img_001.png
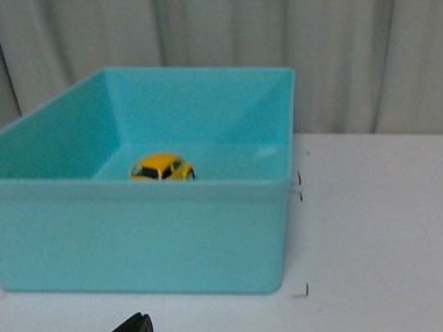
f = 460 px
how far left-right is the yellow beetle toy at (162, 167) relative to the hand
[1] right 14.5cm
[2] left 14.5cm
[2] left 14.5cm
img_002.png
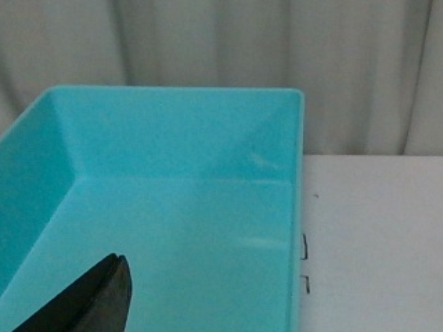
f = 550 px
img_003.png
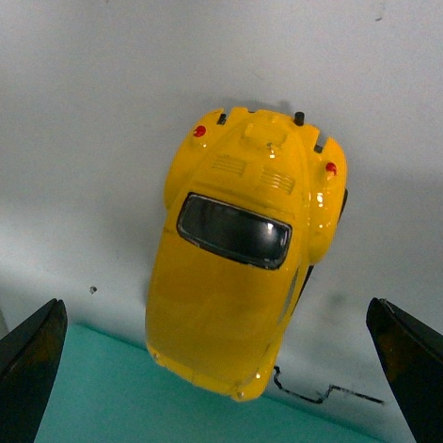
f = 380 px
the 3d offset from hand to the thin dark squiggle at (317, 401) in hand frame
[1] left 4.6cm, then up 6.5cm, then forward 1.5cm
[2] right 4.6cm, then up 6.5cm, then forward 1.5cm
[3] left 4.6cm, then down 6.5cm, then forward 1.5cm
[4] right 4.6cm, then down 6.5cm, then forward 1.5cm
[4] right 4.6cm, then down 6.5cm, then forward 1.5cm
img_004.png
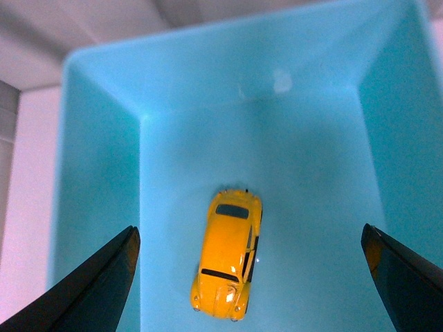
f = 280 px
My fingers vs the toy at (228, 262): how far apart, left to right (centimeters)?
Left 0.4cm.
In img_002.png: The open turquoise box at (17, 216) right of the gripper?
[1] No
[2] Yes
[1] No
